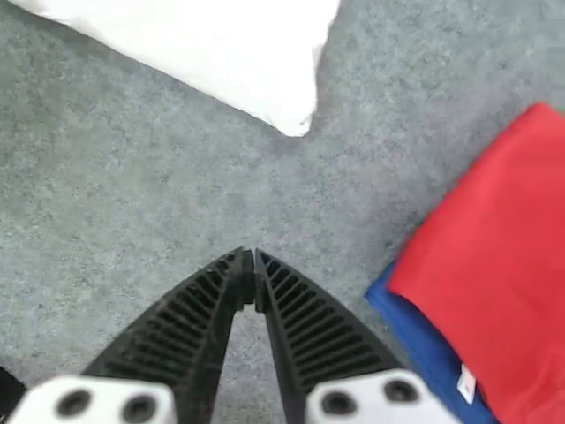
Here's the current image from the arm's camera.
Of point <538, 296> and point <293, 315>, the camera is closer to point <293, 315>.
Judging by eye, point <445, 163> is 267 mm from the camera.
Point <250, 117> lies at roughly 246 mm from the camera.
Along the camera's viewing axis, point <67, 30> is 226 mm out.
The estimated depth of point <93, 220> from the camera is 252 mm.
The camera sees point <342, 402> at a depth of 76 mm.
Point <250, 117> lies at a distance from point <538, 296> of about 202 mm.
